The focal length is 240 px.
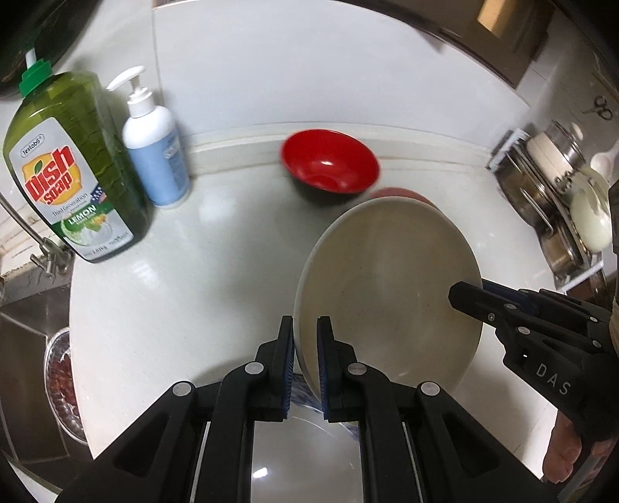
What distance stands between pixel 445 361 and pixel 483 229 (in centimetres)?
34.7

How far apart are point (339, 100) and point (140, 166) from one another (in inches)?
10.31

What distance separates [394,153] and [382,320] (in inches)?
13.29

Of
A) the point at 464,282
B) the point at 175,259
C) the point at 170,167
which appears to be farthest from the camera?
the point at 175,259

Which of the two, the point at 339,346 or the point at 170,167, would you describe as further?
the point at 170,167

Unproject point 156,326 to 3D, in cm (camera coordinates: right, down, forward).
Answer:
(-15.2, 6.5, 20.0)

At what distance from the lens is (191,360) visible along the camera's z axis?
0.194 m

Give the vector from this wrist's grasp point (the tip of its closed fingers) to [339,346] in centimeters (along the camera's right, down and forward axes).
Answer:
(1.4, -0.1, -3.9)

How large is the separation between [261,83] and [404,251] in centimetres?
24.5

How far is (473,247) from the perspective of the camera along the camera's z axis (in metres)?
0.322

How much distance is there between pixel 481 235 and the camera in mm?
342

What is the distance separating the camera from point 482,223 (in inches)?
14.10

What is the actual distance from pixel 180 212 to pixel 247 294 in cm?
14.1

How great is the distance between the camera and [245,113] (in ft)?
0.820

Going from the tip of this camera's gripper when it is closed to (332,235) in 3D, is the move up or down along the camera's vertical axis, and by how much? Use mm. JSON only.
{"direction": "up", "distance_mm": 49}

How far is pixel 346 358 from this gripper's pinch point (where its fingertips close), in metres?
0.049

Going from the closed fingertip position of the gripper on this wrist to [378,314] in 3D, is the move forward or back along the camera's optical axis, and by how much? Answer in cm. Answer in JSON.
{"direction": "forward", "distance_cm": 2.5}

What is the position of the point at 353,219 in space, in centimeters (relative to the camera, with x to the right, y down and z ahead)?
(2.7, -2.5, 13.1)

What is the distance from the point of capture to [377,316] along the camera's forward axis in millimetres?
155

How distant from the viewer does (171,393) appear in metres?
0.061

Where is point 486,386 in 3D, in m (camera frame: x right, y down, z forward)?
(0.240, 0.165, 0.218)

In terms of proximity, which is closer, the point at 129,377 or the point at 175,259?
the point at 129,377

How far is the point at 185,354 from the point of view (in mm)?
195

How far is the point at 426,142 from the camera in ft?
1.201

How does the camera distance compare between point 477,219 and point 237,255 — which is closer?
point 237,255

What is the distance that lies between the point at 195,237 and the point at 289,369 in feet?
0.726

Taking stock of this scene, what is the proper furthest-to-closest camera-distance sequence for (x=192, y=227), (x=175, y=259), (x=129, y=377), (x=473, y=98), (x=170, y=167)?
(x=473, y=98) > (x=192, y=227) > (x=175, y=259) > (x=170, y=167) > (x=129, y=377)
